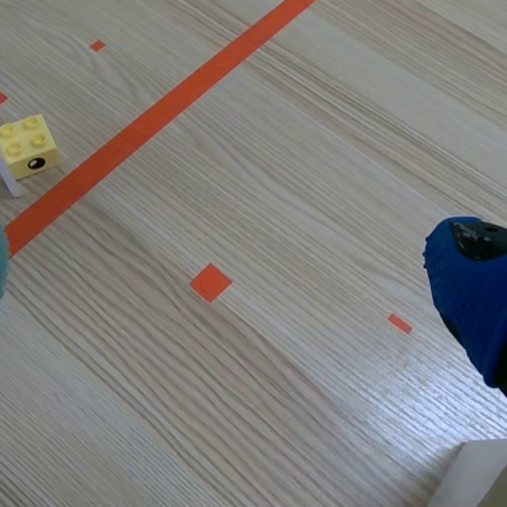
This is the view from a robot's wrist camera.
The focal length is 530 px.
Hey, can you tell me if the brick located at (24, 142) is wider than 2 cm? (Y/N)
Y
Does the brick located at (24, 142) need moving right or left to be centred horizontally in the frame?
right
